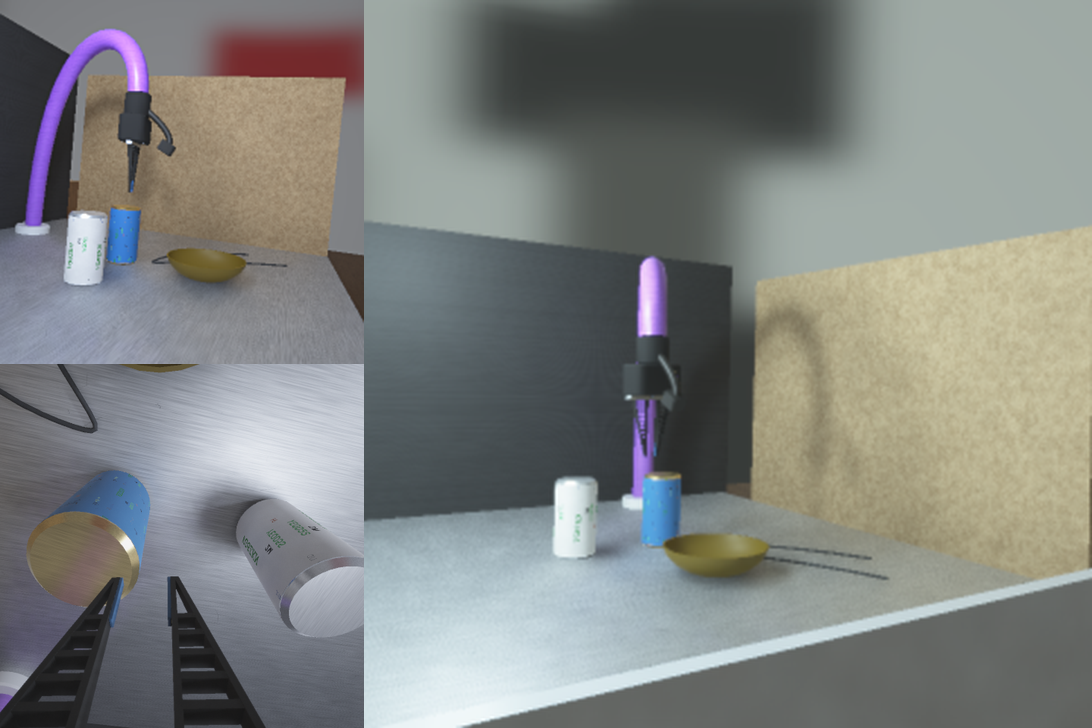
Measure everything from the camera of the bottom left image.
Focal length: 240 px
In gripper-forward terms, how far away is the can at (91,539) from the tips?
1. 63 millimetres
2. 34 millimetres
2.
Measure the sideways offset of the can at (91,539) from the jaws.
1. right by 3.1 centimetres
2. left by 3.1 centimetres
2.
